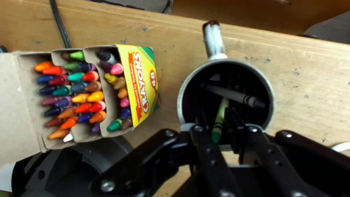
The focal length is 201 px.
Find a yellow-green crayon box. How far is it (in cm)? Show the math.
Pixel: (142, 82)
Opposite edges: (134, 45), (148, 116)
Size in pixels = √((148 − 134)² + (116 − 45)²) = 72 px
Physical size ≈ 7.3 cm
Distance = focal length × physical size ÷ size in pixels = 201 × 7.3 ÷ 72 = 20.4 cm
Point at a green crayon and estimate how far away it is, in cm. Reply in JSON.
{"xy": [220, 116], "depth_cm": 17.2}
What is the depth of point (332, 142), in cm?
22.7
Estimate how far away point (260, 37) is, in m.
0.22
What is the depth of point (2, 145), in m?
0.13
